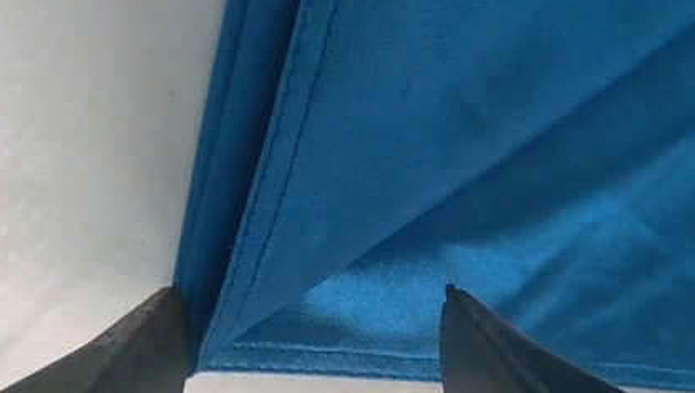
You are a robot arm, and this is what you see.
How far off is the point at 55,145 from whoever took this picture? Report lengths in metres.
0.140 metres

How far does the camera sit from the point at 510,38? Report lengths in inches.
6.1 inches

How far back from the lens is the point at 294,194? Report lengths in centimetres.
15.2 centimetres

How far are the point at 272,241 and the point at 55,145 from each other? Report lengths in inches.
1.9 inches

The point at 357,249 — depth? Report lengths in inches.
6.3 inches

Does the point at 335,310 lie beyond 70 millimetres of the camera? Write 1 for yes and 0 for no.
1

